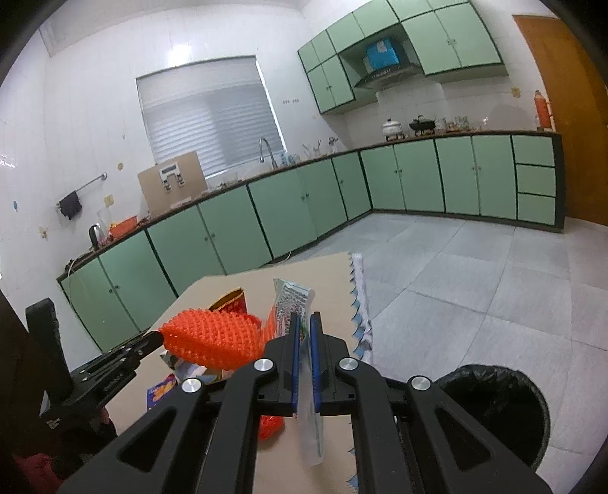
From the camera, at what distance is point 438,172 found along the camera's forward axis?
1.739 metres

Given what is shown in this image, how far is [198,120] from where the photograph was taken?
73.93 inches

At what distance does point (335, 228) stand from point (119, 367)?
2317 mm

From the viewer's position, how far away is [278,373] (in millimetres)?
80

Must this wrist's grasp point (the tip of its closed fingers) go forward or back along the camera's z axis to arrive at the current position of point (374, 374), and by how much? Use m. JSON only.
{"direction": "back", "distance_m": 0.055}

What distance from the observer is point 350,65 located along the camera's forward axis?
2004mm

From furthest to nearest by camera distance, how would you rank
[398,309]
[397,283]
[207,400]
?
1. [397,283]
2. [398,309]
3. [207,400]

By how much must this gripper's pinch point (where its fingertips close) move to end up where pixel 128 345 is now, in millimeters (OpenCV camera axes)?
(-188, 56, 53)

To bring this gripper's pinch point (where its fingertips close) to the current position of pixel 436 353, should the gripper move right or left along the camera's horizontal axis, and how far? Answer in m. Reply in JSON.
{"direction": "right", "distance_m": 0.513}

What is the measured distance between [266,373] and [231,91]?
2777 millimetres

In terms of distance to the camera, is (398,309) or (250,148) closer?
(398,309)

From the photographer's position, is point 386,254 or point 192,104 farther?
point 192,104

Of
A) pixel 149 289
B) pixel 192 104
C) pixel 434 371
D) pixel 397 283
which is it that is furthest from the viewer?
pixel 192 104

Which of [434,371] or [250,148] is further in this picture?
[250,148]

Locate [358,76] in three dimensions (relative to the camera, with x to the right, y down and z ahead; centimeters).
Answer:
(64.2, -215.7, 209.0)

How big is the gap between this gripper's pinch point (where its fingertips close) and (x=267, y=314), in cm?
34.2

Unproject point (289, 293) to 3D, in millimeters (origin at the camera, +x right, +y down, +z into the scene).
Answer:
(-9, 20, 137)

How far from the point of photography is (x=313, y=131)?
2613 mm

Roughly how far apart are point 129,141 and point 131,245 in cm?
109.9

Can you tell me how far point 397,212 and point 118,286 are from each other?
8.834 ft

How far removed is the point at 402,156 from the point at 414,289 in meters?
1.454

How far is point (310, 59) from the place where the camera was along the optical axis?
218.2cm

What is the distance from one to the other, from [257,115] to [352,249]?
70.60 inches

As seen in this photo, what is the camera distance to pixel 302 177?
2.026 m

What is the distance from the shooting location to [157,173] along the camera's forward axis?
60.14 inches

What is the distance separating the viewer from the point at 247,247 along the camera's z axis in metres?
1.869

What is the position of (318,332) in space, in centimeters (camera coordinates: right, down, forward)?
(0.7, 3.4, 10.6)
